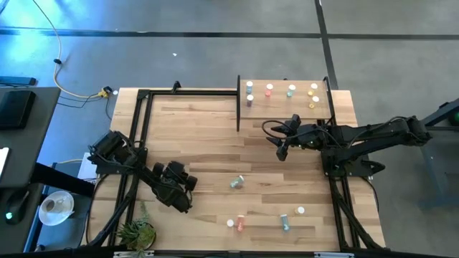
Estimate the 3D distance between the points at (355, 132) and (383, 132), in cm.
7.7
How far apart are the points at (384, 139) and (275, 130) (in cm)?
38.0
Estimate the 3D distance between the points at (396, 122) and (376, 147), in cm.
14.4
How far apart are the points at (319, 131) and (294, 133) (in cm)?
10.0
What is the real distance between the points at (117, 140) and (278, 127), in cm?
55.7
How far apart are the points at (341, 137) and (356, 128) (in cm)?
5.9
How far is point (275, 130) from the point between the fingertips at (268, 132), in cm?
2.8
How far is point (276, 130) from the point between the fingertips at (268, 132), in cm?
3.3
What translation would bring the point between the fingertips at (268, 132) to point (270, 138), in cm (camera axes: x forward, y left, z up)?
-2.9, 0.0, -2.1
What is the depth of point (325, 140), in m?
0.728
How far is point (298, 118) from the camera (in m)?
0.853
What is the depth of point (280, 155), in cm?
78.9
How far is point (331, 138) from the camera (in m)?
0.742
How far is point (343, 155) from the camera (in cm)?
89.5
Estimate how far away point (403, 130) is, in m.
0.683
